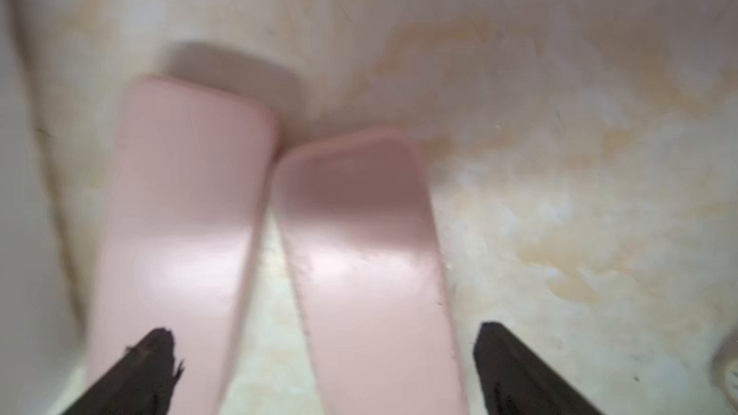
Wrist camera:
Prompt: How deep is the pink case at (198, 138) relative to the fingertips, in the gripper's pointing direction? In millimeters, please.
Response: 75 mm

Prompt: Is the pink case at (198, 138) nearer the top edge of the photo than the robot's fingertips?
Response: yes

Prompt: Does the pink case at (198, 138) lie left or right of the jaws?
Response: left

